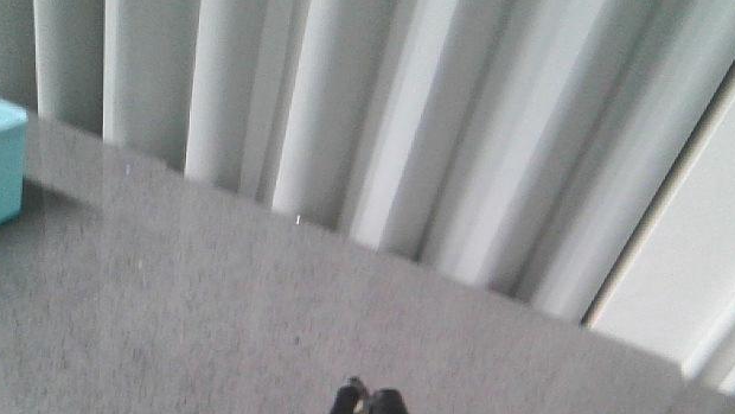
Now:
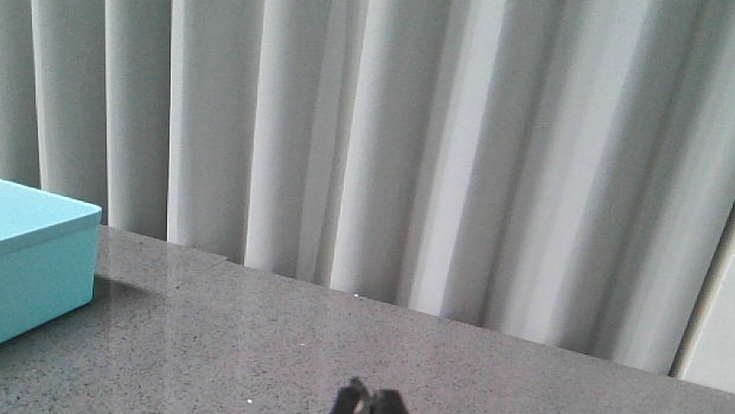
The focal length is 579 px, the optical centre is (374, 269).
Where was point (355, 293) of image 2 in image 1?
[297, 215]
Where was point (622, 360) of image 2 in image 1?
[544, 300]
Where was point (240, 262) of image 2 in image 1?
[180, 171]
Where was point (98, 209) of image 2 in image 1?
[24, 118]
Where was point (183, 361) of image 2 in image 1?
[115, 289]
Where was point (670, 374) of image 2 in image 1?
[584, 318]
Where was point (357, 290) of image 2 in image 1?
[301, 210]
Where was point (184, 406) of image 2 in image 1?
[115, 341]
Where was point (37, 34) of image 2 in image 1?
out of view
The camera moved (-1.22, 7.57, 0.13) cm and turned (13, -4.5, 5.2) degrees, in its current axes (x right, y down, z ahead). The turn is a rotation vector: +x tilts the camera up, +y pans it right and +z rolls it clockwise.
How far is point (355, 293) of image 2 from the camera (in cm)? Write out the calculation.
In image 1: (297, 215)
Lens distortion: small
Without the rotation = (297, 215) rotated by (-13, 4.5, -5.2) degrees = (344, 352)
Parallax in y = 352 − 293 = 59 px
Pixels from centre = 352 − 269 = 83 px
Depth = (focal length × move down − pixels from centre × move ahead) ÷ parallax = (579 × 7.57 − 83 × 0.13) ÷ 59 = (4383.03 − 10.79) ÷ 59 = 4372.24 ÷ 59 = 74.1 cm
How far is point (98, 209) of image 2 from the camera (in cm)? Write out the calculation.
In image 1: (24, 118)
Lens distortion: small
Without the rotation = (24, 118) rotated by (-13, 4.5, -5.2) degrees = (86, 284)
Parallax in y = 284 − 209 = 75 px
Pixels from centre = 284 − 269 = 15 px
Depth = (focal length × move down − pixels from centre × move ahead) ÷ parallax = (579 × 7.57 − 15 × 0.13) ÷ 75 = (4383.03 − 1.95) ÷ 75 = 4381.08 ÷ 75 = 58.4 cm
